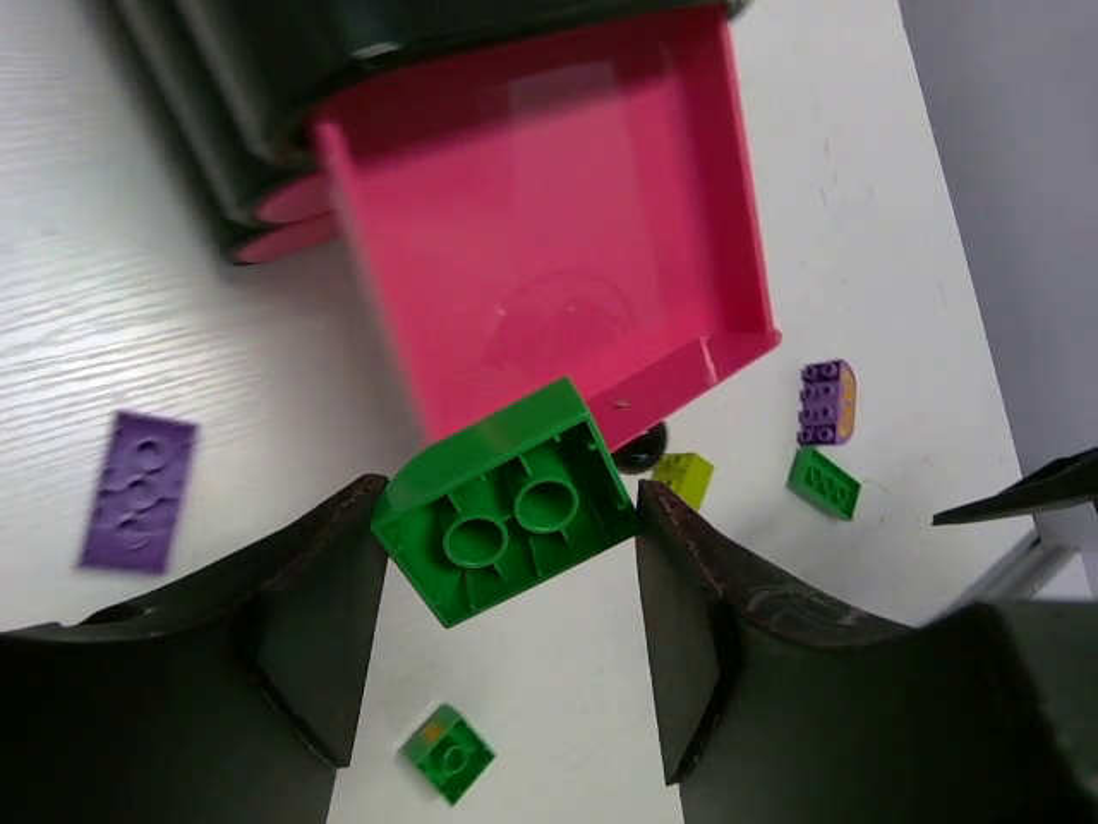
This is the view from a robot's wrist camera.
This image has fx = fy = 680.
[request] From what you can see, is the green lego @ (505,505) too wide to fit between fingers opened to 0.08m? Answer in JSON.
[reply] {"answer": false}
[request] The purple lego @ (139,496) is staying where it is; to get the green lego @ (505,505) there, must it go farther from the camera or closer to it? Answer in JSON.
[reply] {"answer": "farther"}
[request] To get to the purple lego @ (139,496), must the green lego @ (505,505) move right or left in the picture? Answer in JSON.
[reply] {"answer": "left"}
